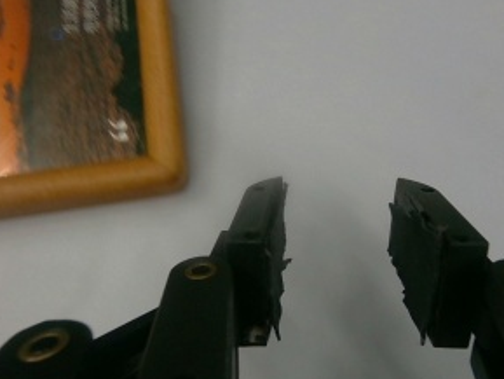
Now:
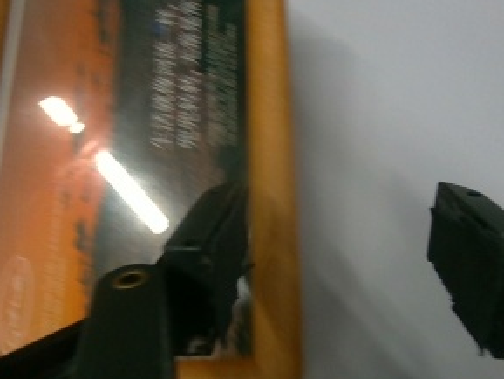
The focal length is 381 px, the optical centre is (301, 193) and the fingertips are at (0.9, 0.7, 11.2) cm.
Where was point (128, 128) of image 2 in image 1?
[43, 20]
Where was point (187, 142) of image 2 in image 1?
[91, 29]
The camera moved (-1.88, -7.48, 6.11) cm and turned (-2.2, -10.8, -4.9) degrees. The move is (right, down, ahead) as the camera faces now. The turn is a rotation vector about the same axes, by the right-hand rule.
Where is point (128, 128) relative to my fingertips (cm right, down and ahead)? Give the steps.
In image 1: (43, 20)
Lens distortion: small
Without the rotation = (43, 20) rotated by (2.2, 10.8, 4.9) degrees = (148, 3)
Parallax in y = 3 - 128 = -125 px
Pixels from centre = 3 - 193 = -190 px
Depth = (focal length * move down - pixels from centre * move ahead) / parallax = (381 * (-7.48) - (-190) * 6.11) / (-125) = (-2849.88 - (-1160.9)) / (-125) = -1688.98 / (-125) = 13.5 cm
Right of the camera = (x - centre x) * depth / focal length = (128 - 301) * 13.5 / 381 = -6.1 cm
Down from the camera = (y - centre y) * depth / focal length = (128 - 193) * 13.5 / 381 = -2.3 cm
Offset = (right, down, depth) - fingertips = (-6.1, -2.3, 13.5) - (0.9, 0.7, 11.2) = (-7.0, -3.0, 2.3) cm
Is that point where the fingertips would close? no
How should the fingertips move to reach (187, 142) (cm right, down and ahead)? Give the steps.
In image 1: (91, 29)
Lens distortion: small
Without the rotation = (91, 29) rotated by (2.2, 10.8, 4.9) degrees = (188, 11)
Parallax in y = 11 - 142 = -131 px
Pixels from centre = 11 - 193 = -182 px
Depth = (focal length * move down - pixels from centre * move ahead) / parallax = (381 * (-7.48) - (-182) * 6.11) / (-131) = (-2849.88 - (-1112.02)) / (-131) = -1737.86 / (-131) = 13.3 cm
Right of the camera = (x - centre x) * depth / focal length = (187 - 301) * 13.3 / 381 = -4.0 cm
Down from the camera = (y - centre y) * depth / focal length = (142 - 193) * 13.3 / 381 = -1.8 cm
Offset = (right, down, depth) - fingertips = (-4.0, -1.8, 13.3) - (0.9, 0.7, 11.2) = (-4.9, -2.5, 2.1) cm
Is that point where the fingertips would close? no
